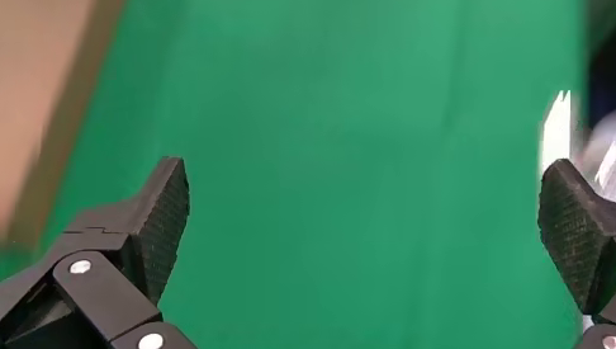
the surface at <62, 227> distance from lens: 35.5 centimetres.
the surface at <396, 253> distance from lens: 36.3 centimetres.
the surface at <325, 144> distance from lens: 37.9 centimetres.
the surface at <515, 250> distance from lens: 36.7 centimetres.
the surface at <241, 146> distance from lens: 37.5 centimetres.
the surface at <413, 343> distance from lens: 34.9 centimetres.
